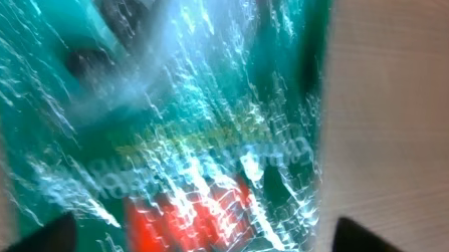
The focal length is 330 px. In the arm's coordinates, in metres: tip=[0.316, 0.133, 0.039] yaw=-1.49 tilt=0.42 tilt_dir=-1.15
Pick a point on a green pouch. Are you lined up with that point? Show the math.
Green pouch: pixel (149, 68)
Going straight down, the gripper lands at: (158, 161)
Error right in the picture ≈ -0.002 m
Error up in the picture ≈ 0.040 m
Picture right, in the arm's axes = (cos(yaw), sin(yaw)) = (cos(-1.49), sin(-1.49)) = (0.081, -0.997)
Picture up, in the arm's axes = (-sin(yaw), cos(yaw)) = (0.997, 0.081)
Move = error right × picture right + error up × picture up = -0.002 × (0.081, -0.997) + 0.040 × (0.997, 0.081) = (0.040, 0.005) m
Goal = tip + move = (0.316, 0.133) + (0.040, 0.005) = (0.356, 0.138) m
Distance to move = √(0.040² + 0.005²) = 0.040 m
Lined up (within 0.02 m)? 0.040 ≥ 0.02, so no
